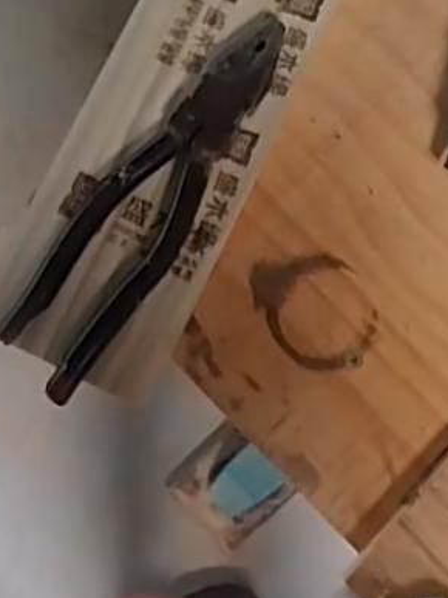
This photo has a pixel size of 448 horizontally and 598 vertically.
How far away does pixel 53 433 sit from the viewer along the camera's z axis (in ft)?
3.789

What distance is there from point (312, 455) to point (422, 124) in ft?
0.553

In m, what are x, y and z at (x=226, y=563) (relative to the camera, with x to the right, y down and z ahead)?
(0.002, 0.342, 1.166)

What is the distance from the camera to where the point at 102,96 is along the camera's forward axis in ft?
1.335

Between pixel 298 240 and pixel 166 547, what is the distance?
834 mm

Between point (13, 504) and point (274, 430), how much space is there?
0.817 meters

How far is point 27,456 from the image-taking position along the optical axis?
3.761 ft

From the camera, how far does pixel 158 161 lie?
39.7 centimetres

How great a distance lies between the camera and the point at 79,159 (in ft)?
1.315

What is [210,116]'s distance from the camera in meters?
0.394

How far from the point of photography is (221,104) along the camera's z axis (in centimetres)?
39.4

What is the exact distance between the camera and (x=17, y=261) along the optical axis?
397 mm

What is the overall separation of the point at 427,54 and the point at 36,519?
0.895 meters

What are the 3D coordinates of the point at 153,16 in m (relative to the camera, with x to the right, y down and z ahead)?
(-0.034, -0.138, 0.409)

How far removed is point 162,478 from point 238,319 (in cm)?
79.5

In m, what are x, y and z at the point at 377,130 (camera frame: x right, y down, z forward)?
(0.076, -0.084, 0.424)

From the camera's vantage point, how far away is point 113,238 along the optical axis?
398 millimetres

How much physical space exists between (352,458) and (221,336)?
0.267 ft
